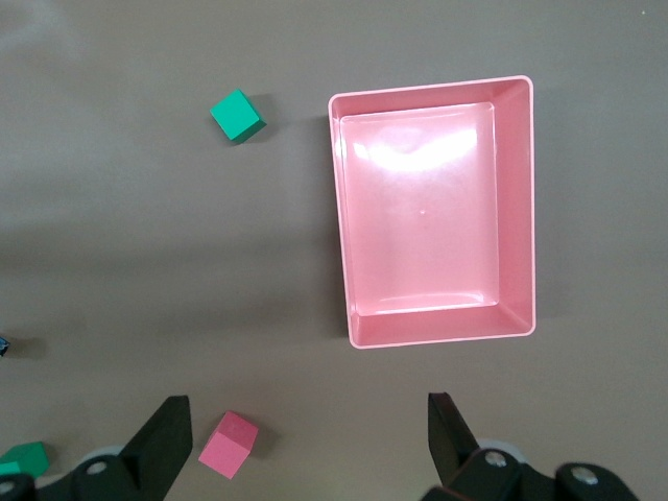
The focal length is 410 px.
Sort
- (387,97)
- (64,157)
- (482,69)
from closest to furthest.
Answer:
(387,97) → (482,69) → (64,157)

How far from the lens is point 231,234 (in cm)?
61.0

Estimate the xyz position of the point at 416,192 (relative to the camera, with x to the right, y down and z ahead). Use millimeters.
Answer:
(117, -87, 587)

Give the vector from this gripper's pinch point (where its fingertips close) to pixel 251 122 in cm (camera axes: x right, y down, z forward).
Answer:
(-10.2, -23.1, 36.8)

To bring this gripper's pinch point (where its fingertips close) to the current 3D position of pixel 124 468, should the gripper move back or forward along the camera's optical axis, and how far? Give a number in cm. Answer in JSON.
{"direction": "back", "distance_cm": 6.0}

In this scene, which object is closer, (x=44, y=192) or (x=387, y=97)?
(x=387, y=97)

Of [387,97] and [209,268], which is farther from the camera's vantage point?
[209,268]

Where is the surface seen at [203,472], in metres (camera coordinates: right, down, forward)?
(-0.228, 0.377, 0.686)

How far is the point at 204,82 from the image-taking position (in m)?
0.572

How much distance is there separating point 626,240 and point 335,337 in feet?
1.503

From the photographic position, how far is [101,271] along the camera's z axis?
0.627 metres

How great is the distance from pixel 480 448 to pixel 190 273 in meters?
0.576

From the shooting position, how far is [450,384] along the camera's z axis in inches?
25.25

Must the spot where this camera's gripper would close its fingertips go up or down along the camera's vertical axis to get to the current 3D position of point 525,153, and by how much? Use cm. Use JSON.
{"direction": "up", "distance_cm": 18.0}

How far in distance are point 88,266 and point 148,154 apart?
20.3 centimetres

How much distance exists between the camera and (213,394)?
0.659 m

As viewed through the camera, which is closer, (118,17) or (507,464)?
(507,464)

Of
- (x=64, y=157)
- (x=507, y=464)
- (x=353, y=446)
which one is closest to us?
(x=507, y=464)

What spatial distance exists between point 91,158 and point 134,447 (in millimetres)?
603

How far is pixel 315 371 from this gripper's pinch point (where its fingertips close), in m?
0.499

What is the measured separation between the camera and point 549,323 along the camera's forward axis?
61.7 cm

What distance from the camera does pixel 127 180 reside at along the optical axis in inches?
23.63

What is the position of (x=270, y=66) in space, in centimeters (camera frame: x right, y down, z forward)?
(-9.2, -26.1, 56.5)

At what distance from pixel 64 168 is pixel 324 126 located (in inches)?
15.55

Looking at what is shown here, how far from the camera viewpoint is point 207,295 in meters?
0.629

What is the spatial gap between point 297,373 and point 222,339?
13.1 centimetres

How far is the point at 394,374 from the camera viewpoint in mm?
641
